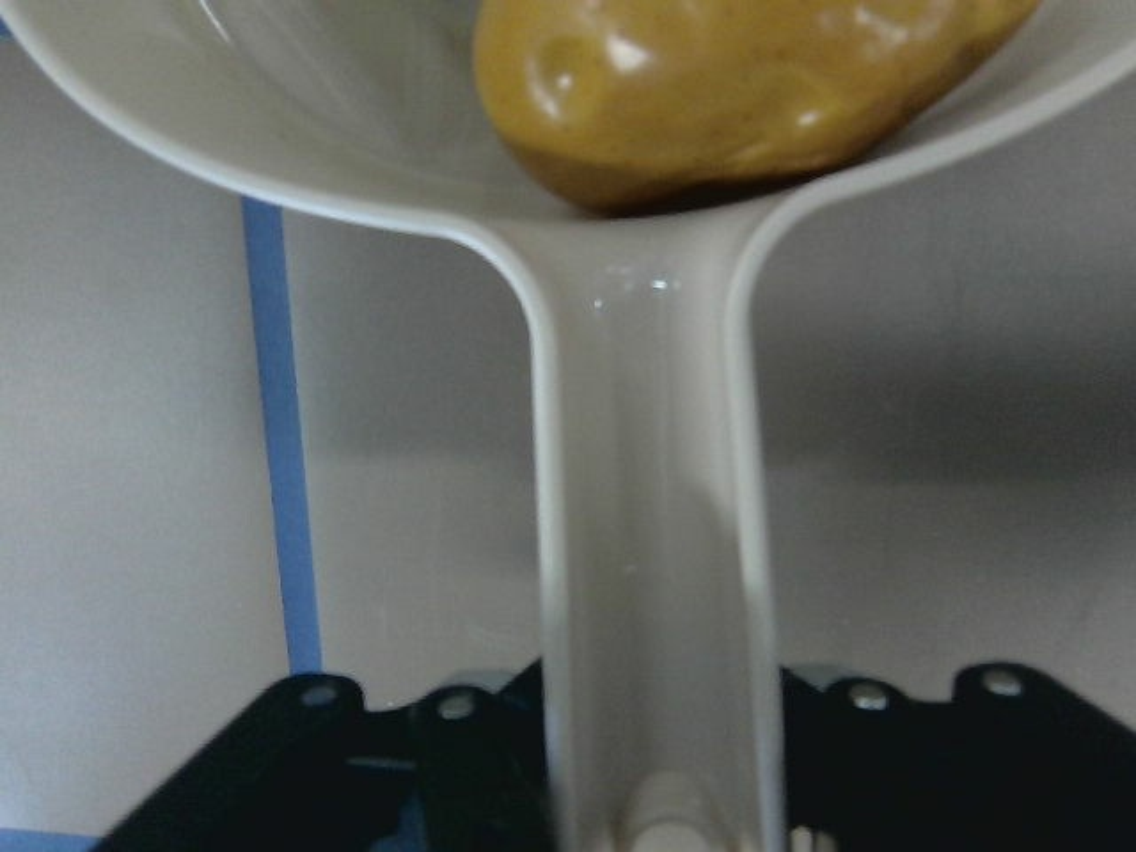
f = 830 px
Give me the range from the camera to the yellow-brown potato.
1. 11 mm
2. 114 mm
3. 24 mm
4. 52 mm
2. 114 mm
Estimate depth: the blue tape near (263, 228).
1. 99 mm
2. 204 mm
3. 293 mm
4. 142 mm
2. 204 mm
